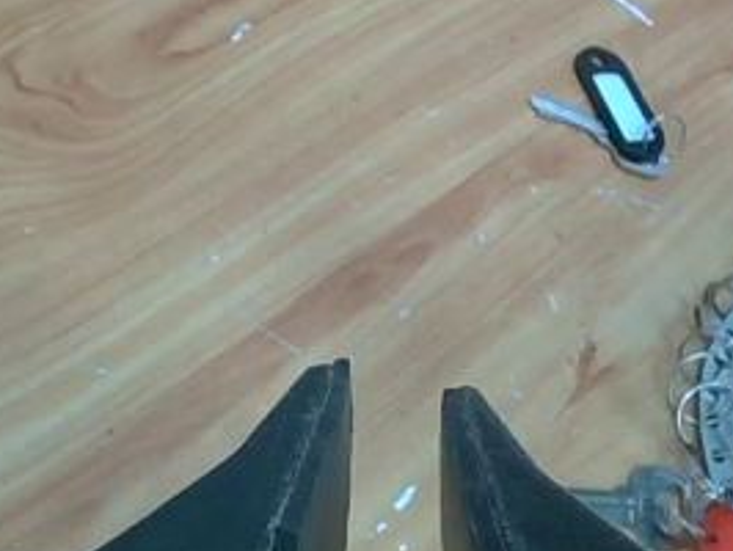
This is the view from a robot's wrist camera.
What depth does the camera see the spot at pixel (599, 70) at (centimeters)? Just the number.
38.1
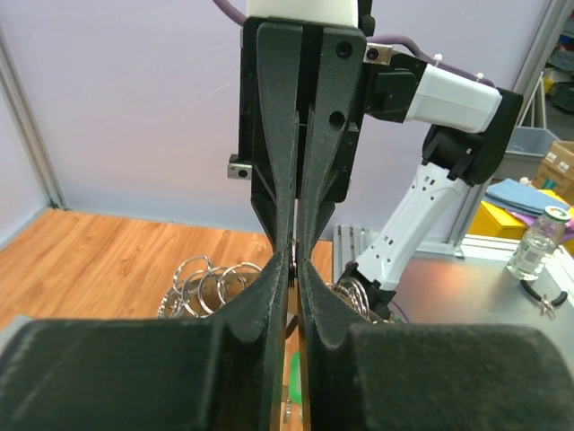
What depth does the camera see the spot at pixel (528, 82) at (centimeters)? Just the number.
64.8
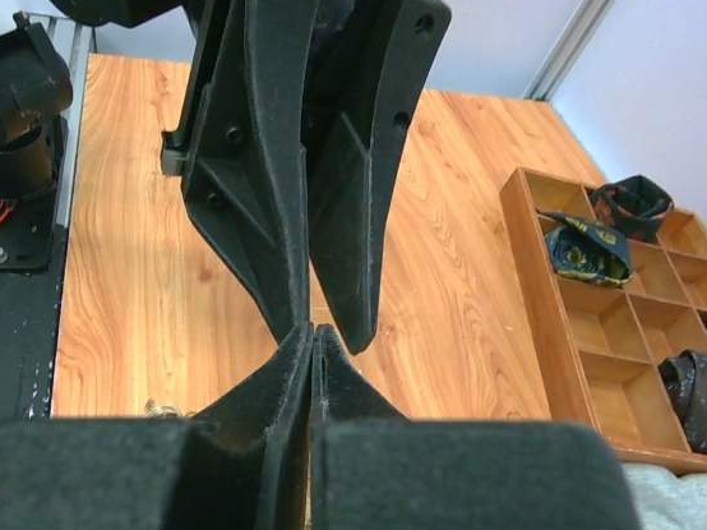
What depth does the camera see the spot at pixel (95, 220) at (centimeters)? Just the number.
44.8
